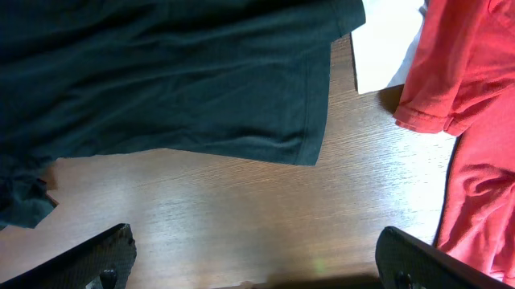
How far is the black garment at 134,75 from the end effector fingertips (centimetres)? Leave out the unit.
26.8
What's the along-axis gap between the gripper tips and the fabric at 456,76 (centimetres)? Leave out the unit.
15.4
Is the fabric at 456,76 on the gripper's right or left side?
right
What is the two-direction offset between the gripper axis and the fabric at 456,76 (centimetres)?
17.1 to the right, 3.2 up
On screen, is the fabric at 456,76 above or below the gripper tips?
above
